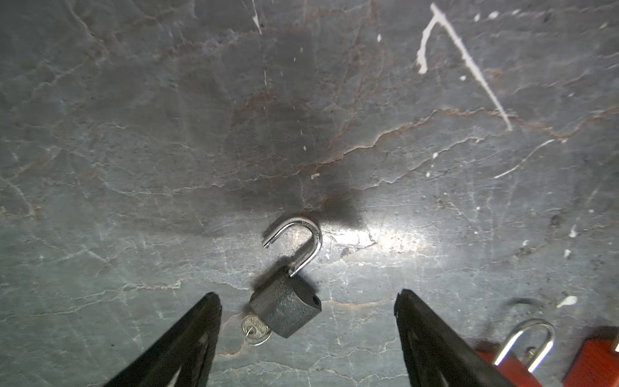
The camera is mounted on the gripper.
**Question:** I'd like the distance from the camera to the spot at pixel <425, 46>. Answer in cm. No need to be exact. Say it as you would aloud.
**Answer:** ten centimetres

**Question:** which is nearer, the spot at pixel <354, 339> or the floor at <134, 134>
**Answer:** the floor at <134, 134>

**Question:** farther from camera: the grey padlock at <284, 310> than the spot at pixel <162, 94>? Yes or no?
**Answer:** yes

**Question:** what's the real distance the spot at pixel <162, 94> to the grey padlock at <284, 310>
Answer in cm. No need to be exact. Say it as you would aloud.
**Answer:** twelve centimetres

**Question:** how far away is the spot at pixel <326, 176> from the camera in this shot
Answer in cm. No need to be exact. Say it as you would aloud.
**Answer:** eleven centimetres

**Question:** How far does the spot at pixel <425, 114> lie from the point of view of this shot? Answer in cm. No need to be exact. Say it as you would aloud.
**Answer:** eleven centimetres

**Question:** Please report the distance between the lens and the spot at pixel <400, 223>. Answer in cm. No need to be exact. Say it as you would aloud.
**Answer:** twelve centimetres

